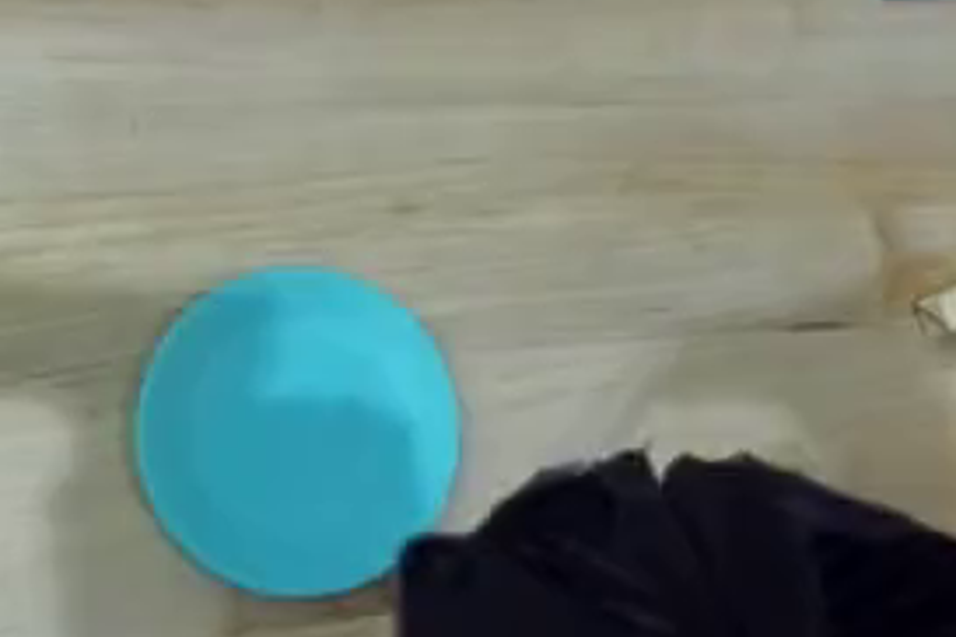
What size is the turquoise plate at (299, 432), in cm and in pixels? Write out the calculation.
True size ≈ 11.5 cm
Opposite edges: (295, 267), (295, 596)
Size in pixels = 596 - 267 = 329 px
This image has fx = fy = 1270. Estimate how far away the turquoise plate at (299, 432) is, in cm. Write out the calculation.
Distance = focal length * true size / size in pixels = 1270 * 11.5 / 329 = 44.4 cm
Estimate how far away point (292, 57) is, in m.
0.462
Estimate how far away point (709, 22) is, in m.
0.509
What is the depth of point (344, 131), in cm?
46.6
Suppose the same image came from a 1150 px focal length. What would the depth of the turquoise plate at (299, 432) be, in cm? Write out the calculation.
Distance = focal length * true size / size in pixels = 1150 * 11.5 / 329 = 40.2 cm
